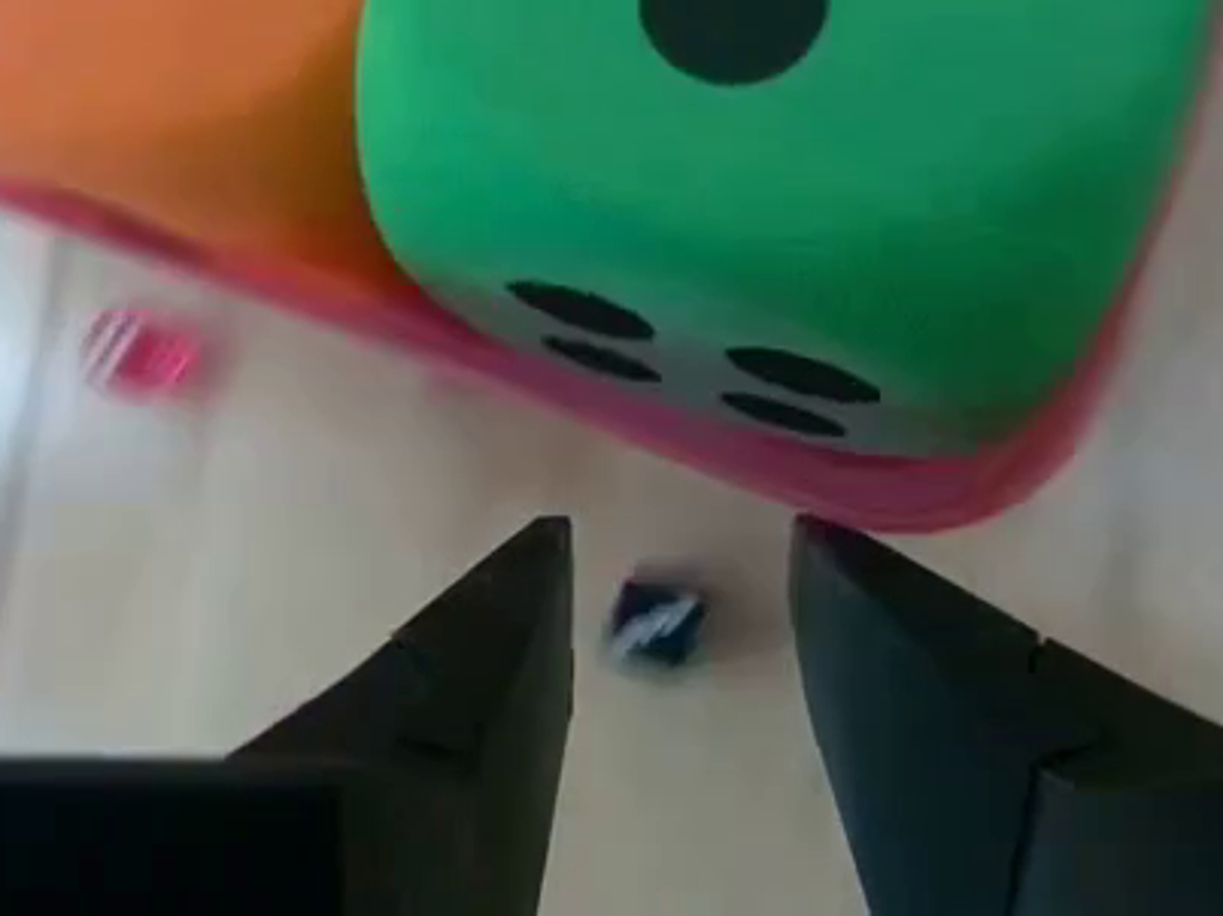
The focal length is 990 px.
**Question:** If the tiny dark blue cube at (657, 620) is tapped gently on its left side as the camera sees it, so it shifts a bit, are the tiny pink cube at (141, 362) and the tiny dark blue cube at (657, 620) closer together or further apart afterwards?
**Answer:** further apart

**Question:** If you cut the picture in two and binned the half without the tiny pink cube at (141, 362), which half, left or right, did you bin?
**Answer:** right

